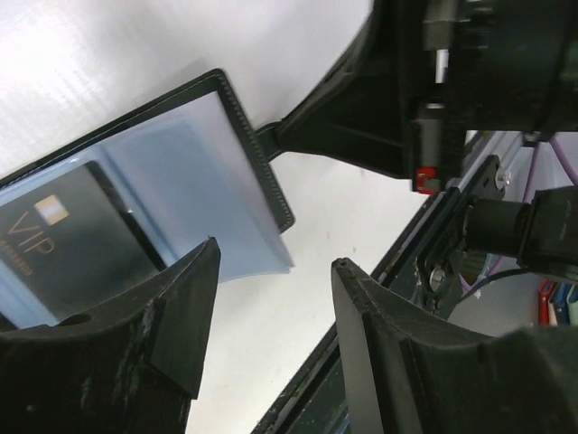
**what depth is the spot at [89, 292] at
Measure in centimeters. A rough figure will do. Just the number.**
17

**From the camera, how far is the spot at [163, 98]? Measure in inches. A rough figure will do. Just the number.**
7

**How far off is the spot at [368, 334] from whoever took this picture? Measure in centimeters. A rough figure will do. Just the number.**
8

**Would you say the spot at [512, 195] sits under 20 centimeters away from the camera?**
No.

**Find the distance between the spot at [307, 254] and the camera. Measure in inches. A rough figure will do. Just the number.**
11

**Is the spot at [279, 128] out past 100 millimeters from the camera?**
Yes.

